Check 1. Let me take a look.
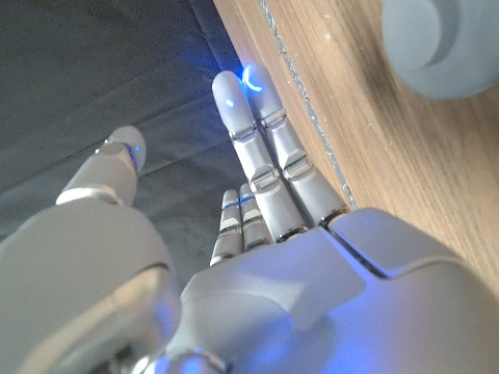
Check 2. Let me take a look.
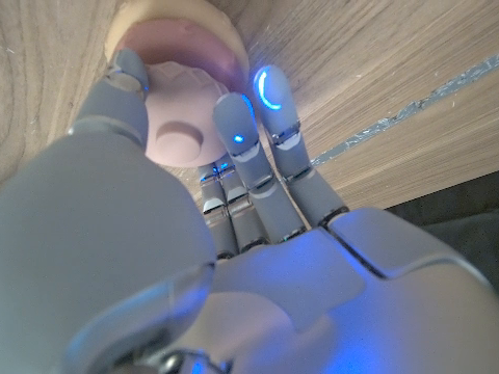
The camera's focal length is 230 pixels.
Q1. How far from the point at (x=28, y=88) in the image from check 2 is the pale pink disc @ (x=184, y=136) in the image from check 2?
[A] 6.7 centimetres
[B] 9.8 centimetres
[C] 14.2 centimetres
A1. C

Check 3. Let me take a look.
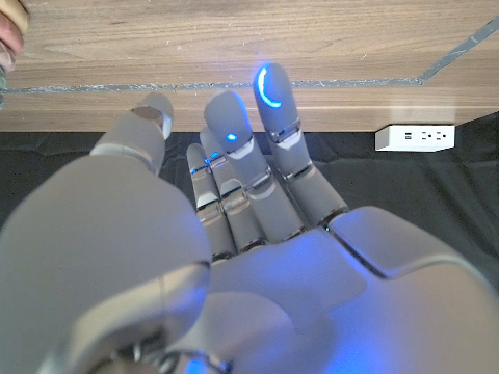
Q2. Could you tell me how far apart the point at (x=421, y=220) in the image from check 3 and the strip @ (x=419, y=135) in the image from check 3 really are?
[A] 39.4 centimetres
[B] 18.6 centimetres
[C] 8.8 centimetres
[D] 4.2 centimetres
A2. B

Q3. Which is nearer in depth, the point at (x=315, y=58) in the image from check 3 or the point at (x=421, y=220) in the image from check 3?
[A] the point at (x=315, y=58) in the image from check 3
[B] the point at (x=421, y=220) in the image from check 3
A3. A

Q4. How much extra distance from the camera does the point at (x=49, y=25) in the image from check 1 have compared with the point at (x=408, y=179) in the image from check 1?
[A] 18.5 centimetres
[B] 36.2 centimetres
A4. B

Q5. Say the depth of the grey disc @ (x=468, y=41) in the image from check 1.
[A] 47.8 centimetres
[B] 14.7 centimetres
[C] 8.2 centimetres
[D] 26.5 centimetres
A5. C

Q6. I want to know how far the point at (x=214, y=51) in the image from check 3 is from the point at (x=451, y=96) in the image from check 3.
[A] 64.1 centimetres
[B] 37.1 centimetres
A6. B

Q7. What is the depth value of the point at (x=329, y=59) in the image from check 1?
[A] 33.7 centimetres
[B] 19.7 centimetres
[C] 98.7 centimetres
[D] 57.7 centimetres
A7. B

